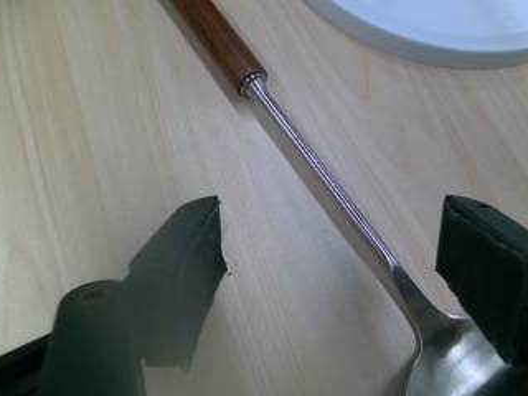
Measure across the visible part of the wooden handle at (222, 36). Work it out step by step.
Real span ≈ 1.6 cm
Opposite edges: (207, 48), (232, 29)
Apparent span = √((232 − 207)² + (48 − 29)²) = 31 px
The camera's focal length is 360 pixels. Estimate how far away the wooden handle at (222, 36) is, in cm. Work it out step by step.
Distance from the camera = focal length × real span / apparent span = 360 × 1.6 / 31 = 18.6 cm
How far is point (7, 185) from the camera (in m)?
0.153
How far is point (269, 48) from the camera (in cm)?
18.6
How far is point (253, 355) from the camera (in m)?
0.135
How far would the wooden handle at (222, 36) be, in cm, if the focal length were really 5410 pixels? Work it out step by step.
Distance from the camera = focal length × real span / apparent span = 5410 × 1.6 / 31 = 279.2 cm
